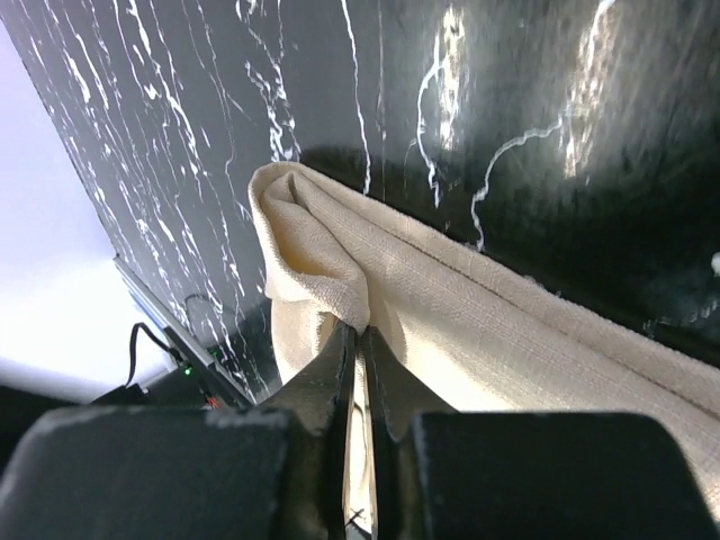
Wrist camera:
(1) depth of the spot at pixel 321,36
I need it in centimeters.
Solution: 13.3 cm
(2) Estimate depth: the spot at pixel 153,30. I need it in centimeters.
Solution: 21.7 cm
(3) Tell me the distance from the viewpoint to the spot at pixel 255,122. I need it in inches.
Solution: 7.3 in
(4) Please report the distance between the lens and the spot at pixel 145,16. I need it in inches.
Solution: 8.5 in
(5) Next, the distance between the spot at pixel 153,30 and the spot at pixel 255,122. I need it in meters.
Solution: 0.088 m
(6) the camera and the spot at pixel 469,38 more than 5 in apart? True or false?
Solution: false
